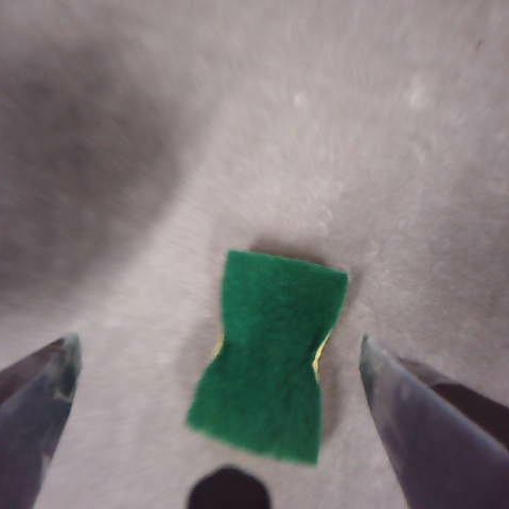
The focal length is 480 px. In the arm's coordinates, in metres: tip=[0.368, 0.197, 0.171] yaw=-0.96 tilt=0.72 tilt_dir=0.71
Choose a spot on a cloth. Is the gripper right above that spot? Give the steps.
Cloth: pixel (271, 353)
Going straight down, the gripper lands at: (239, 382)
Gap right in the image ≈ 0.018 m
Gap up in the image ≈ 0.015 m
Image right, in the arm's axes = (cos(yaw), sin(yaw)) = (cos(-0.96), sin(-0.96)) = (0.574, -0.819)
Image up, in the arm's axes = (-sin(yaw), cos(yaw)) = (0.819, 0.574)
Move = gap right · image right + gap up · image up = 0.018 · (0.574, -0.819) + 0.015 · (0.819, 0.574) = (0.023, -0.006) m
New position = tip + move = (0.368, 0.197) + (0.023, -0.006) = (0.391, 0.191) m
Length of the move = √(0.023² + (-0.006)²) = 0.024 m
Lined up (within 0.02 m)? 0.024 ≥ 0.02, so no
